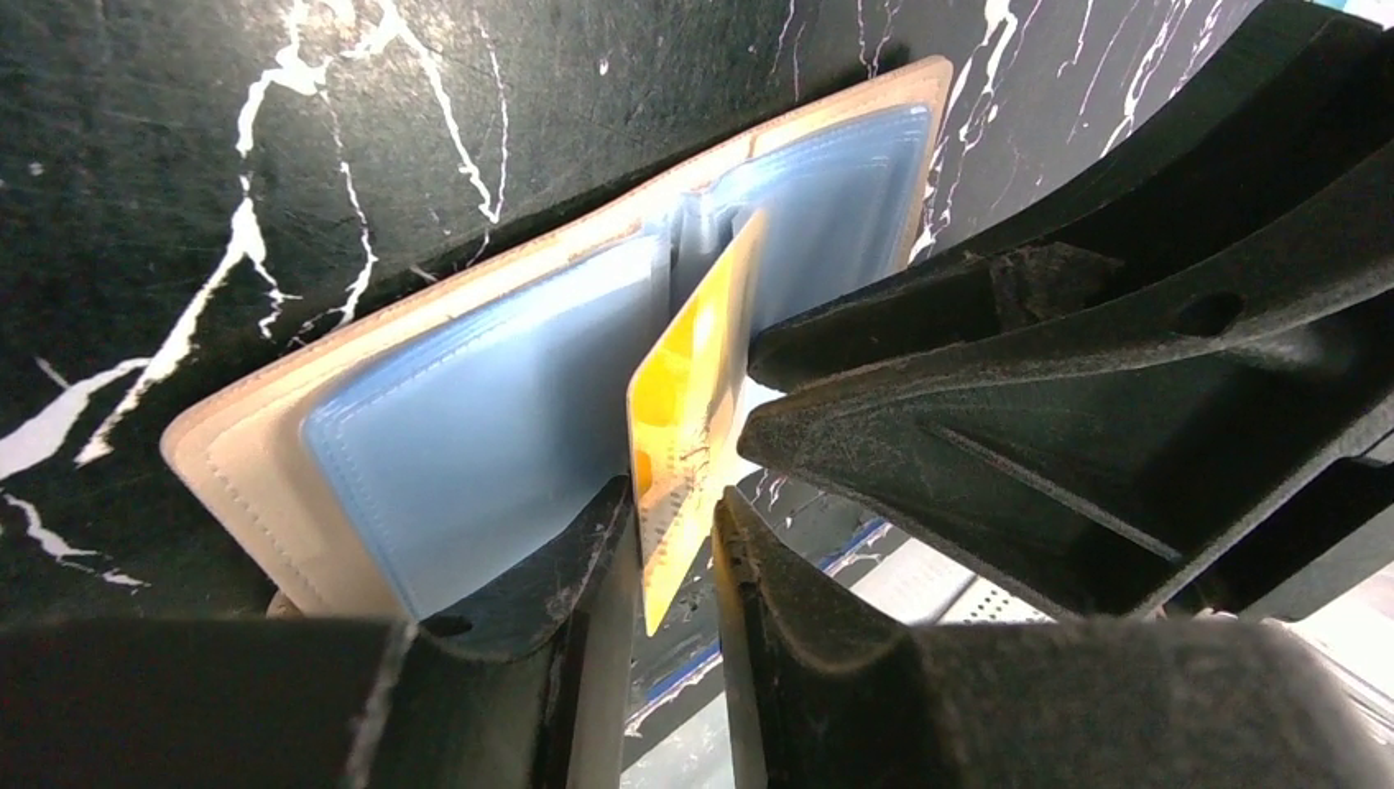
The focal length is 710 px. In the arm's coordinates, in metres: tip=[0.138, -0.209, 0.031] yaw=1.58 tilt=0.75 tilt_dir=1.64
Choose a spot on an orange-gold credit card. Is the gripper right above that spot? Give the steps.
Orange-gold credit card: pixel (684, 385)
Where the gripper would land: (673, 486)
Gap right in the image ≈ 0.003 m
Gap up in the image ≈ 0.028 m
Image right, in the arm's axes = (cos(yaw), sin(yaw)) = (cos(1.58), sin(1.58)) = (-0.009, 1.000)
Image up, in the arm's axes = (-sin(yaw), cos(yaw)) = (-1.000, -0.009)
Move = gap right * image right + gap up * image up = 0.003 * (-0.009, 1.000) + 0.028 * (-1.000, -0.009) = (-0.028, 0.003) m
New position = tip + move = (0.138, -0.209) + (-0.028, 0.003) = (0.110, -0.206) m
Distance to move = sqrt((-0.028)^2 + 0.003^2) = 0.028 m
Lined up (within 0.02 m)? 0.028 >= 0.02, so no
